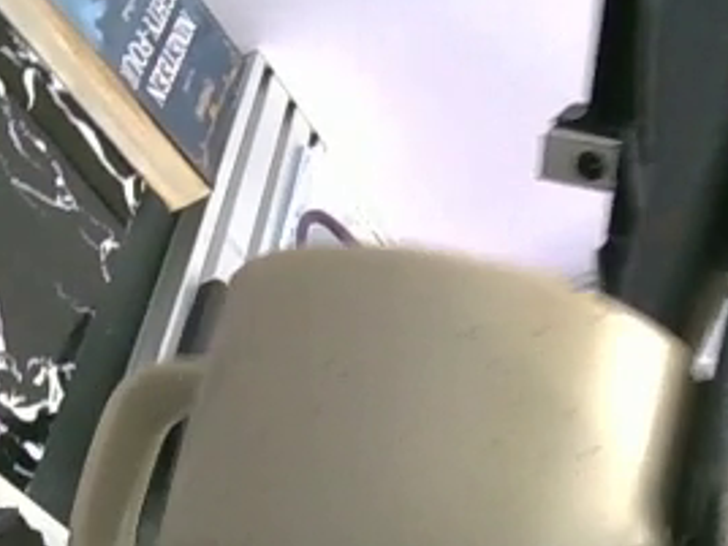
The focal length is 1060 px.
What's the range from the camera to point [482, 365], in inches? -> It's roughly 4 inches from the lens.
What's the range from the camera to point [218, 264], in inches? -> It's roughly 24 inches from the lens.
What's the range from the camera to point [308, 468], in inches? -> It's roughly 4 inches from the lens.
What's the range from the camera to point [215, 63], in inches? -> It's roughly 25 inches from the lens.
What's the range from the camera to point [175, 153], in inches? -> It's roughly 22 inches from the lens.
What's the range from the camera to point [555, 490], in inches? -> It's roughly 4 inches from the lens.
